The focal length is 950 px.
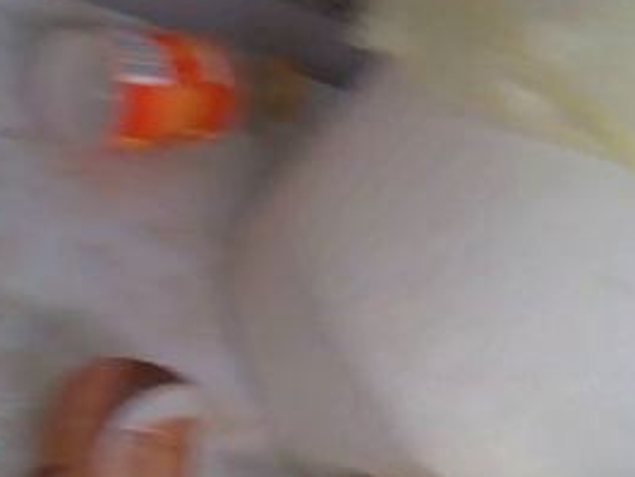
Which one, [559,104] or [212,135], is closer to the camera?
[559,104]

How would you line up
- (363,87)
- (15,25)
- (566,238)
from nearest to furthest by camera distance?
(566,238) < (363,87) < (15,25)

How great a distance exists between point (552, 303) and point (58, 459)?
0.589 feet

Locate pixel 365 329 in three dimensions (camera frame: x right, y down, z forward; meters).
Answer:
(0.019, 0.037, 0.391)

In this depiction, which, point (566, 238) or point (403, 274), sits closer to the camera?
point (566, 238)

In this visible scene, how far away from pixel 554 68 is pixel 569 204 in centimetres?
4.9

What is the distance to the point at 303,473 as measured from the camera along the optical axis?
0.444m

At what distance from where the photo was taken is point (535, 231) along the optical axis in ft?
1.065

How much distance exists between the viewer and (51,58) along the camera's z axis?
17.73 inches

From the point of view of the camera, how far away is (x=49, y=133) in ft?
1.510

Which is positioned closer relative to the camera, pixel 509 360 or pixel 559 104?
pixel 559 104

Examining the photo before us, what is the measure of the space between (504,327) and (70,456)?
0.528ft

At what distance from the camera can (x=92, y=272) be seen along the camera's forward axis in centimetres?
43.3

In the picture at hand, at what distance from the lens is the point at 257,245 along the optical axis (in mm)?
460

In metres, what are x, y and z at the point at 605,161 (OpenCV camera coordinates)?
(0.087, -0.023, 0.297)

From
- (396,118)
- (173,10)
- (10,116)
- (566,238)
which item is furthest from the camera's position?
(173,10)

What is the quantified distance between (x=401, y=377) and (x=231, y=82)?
18.2 centimetres

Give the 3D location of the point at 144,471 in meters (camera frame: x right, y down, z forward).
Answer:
(-0.061, 0.082, 0.326)

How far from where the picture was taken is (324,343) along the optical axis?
1.345 feet

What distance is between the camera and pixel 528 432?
36.9 centimetres

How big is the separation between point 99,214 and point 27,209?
0.037 meters

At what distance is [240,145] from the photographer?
544mm

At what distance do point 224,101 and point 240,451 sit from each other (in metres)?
0.174
